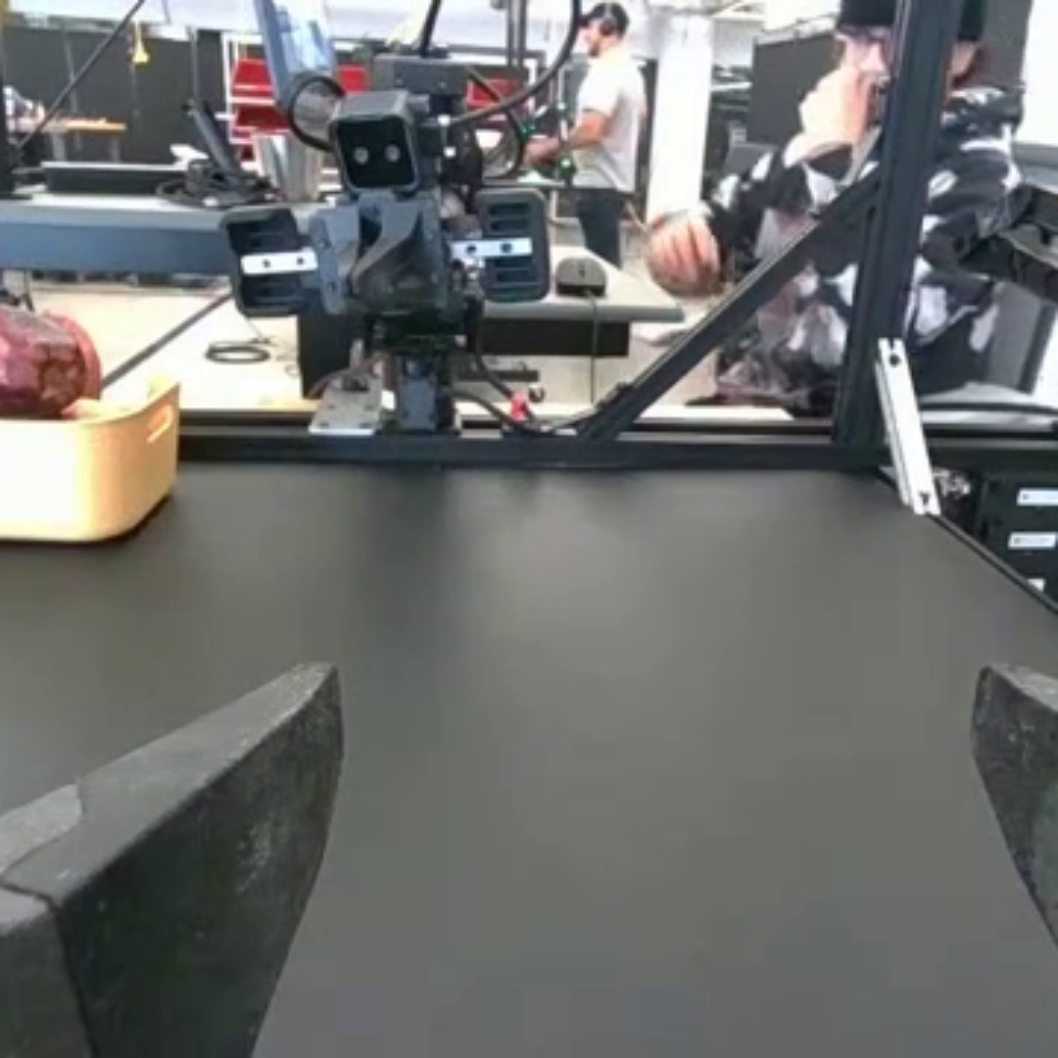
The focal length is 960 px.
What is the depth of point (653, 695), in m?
0.460
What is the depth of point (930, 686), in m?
0.482
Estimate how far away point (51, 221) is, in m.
0.968
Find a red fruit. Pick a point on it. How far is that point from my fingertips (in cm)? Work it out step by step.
Where the fingertips would meet: at (666, 705), depth ≈ 11.0 cm
Red fruit: at (13, 357), depth ≈ 50.2 cm
Ahead = object depth − fingertip depth = 50.2 − 11.0 = 39.2 cm
Right of the fingertips ≈ -31.0 cm
Down from the fingertips ≈ -11.6 cm
Total distance = √(ahead² + right² + down²) = √(39.2² + (-31.0)² + (-11.6)²) = 51.3 cm
